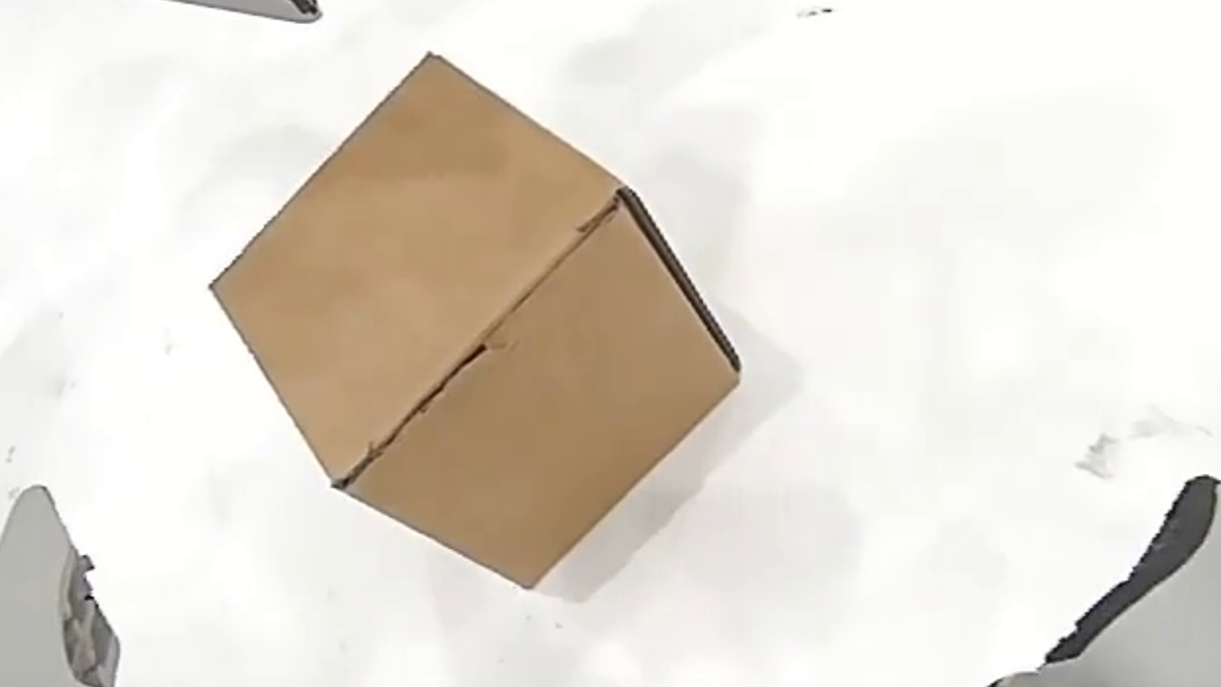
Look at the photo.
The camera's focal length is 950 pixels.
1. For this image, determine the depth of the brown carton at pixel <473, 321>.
Around 18.4cm.
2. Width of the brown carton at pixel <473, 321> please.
10.7cm, roughly.
